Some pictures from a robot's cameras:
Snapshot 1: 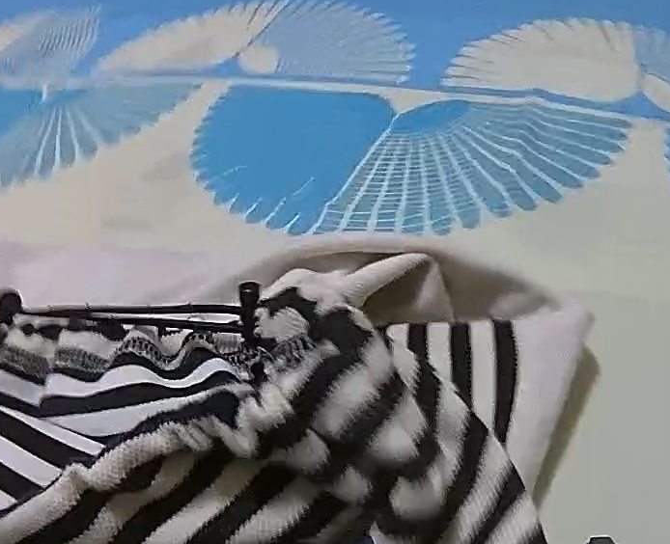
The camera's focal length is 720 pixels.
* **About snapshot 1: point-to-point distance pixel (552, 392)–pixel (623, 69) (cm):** 33.7
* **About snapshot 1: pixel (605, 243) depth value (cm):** 33.1
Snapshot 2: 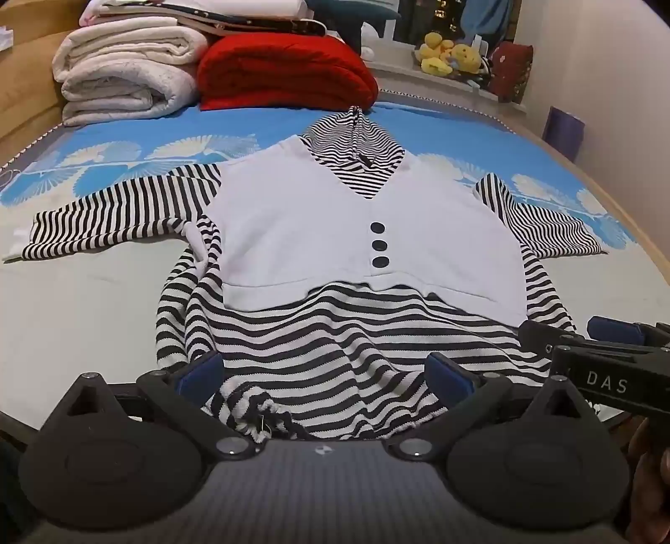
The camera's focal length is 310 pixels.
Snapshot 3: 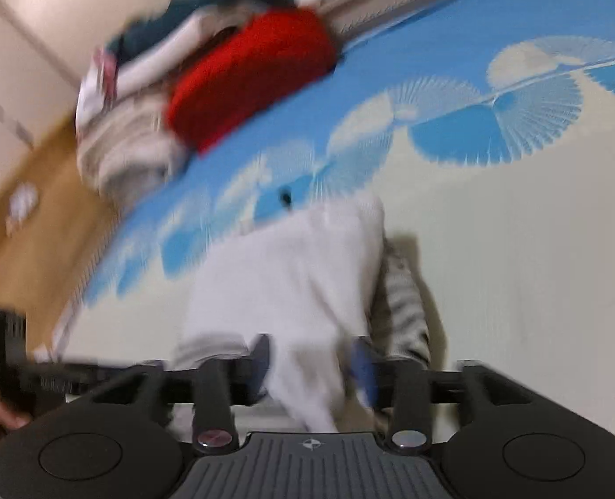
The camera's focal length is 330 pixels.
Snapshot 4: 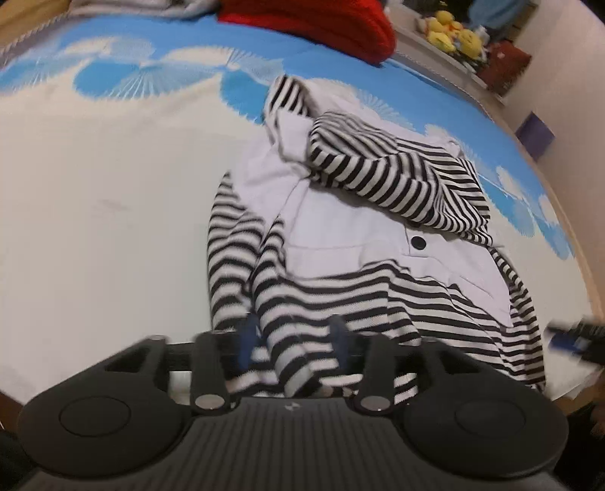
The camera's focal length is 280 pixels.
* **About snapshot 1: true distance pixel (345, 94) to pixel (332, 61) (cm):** 5.6
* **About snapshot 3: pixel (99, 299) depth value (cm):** 95.6
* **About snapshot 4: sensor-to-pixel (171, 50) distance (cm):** 43.1
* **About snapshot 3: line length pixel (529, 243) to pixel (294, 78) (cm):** 79.5
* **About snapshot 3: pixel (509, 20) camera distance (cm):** 48.6
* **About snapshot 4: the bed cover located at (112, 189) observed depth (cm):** 23.9
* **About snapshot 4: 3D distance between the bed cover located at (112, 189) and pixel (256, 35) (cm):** 64.5
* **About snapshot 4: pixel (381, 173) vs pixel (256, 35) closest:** pixel (381, 173)
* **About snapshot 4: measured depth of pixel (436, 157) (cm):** 40.1
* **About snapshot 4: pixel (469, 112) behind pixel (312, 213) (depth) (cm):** 62.1
